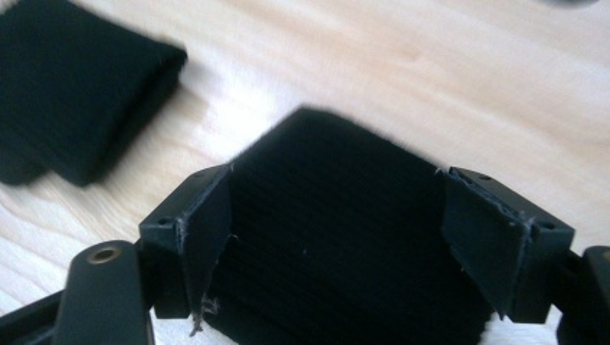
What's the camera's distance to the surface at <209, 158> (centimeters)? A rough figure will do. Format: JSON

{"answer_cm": 14}

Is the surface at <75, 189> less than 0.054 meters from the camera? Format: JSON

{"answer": false}

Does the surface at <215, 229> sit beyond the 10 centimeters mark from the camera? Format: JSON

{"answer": false}

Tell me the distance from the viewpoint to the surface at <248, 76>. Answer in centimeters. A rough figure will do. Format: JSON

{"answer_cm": 16}

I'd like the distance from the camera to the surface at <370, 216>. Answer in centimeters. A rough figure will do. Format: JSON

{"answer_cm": 10}

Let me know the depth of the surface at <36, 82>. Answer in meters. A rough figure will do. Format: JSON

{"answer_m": 0.13}

